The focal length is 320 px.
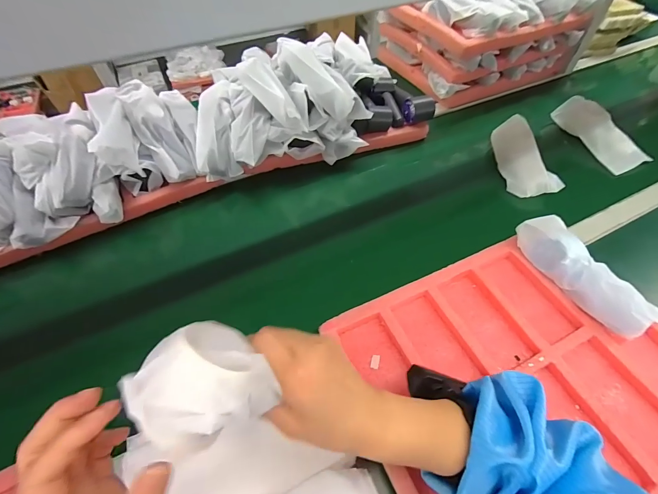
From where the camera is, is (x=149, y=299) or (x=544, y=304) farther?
(x=149, y=299)

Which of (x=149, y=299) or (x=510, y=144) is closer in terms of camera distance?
(x=149, y=299)

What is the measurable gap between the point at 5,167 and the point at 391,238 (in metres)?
0.735

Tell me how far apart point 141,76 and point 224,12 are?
7.017 feet

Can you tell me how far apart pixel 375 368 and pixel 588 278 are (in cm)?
31.3

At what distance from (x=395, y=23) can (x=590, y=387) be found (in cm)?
94.4

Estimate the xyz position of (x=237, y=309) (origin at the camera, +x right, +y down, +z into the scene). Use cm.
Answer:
(-17.9, 12.4, 63.2)

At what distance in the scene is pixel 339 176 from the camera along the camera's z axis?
76.5 cm

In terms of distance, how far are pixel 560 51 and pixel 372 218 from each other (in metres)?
0.704

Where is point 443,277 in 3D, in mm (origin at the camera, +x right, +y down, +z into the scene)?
(173, 47, 487)

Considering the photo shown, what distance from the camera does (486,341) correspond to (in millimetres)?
456

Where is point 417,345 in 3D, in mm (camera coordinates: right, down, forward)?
(120, 133, 434)

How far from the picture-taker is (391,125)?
2.399 ft

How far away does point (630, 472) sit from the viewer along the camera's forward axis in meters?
0.358

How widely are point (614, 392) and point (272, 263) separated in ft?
1.830

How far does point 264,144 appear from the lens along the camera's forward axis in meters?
0.623

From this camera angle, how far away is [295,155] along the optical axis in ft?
2.157

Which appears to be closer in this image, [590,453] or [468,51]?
[590,453]

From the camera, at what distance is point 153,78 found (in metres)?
2.276

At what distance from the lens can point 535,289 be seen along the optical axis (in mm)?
490

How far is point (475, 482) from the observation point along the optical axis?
26.2cm

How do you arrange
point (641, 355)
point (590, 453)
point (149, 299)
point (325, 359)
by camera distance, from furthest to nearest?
point (149, 299) → point (641, 355) → point (590, 453) → point (325, 359)

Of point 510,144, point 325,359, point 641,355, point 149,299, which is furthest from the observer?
point 510,144
